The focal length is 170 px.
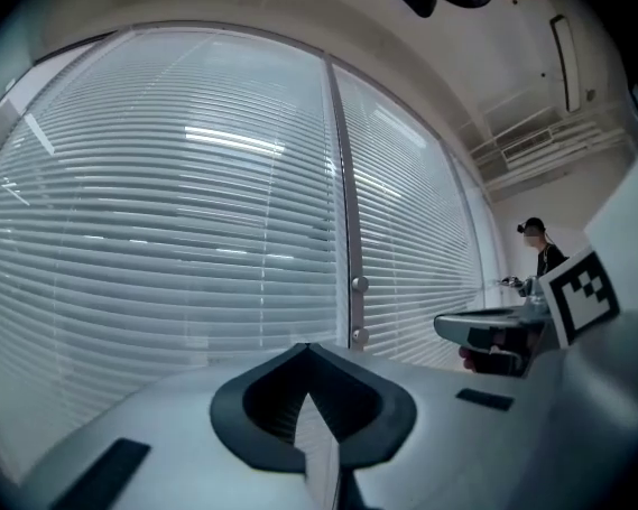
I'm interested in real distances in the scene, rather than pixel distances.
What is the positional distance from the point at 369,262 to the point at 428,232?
307mm

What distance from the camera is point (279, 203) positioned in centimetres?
28.2

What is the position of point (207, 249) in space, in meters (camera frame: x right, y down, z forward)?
(-0.156, -0.010, 0.210)

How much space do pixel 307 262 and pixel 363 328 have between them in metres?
0.173

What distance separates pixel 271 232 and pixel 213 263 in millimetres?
101

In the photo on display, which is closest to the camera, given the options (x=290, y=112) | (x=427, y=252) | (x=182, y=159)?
(x=182, y=159)

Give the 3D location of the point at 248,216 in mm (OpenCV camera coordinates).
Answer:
(-110, -61, 249)

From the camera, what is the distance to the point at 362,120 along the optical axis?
49.1cm

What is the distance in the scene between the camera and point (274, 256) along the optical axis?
257mm

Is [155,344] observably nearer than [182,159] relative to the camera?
Yes

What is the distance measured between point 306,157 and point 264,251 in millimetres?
228

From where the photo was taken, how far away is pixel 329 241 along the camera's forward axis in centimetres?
31.5

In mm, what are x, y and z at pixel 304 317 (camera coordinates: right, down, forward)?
(-23, 101, 260)

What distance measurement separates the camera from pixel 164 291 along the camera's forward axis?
0.169 m

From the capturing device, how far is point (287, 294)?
25.5 cm

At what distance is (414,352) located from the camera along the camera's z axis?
14.83 inches

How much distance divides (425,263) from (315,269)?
14.38 inches

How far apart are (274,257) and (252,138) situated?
0.779ft

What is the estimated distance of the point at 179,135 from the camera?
0.210 m

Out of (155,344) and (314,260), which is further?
(314,260)

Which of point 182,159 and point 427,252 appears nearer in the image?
point 182,159

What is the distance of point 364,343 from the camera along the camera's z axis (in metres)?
0.305

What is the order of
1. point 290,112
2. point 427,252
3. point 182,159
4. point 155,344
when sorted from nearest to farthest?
point 155,344 < point 182,159 < point 290,112 < point 427,252
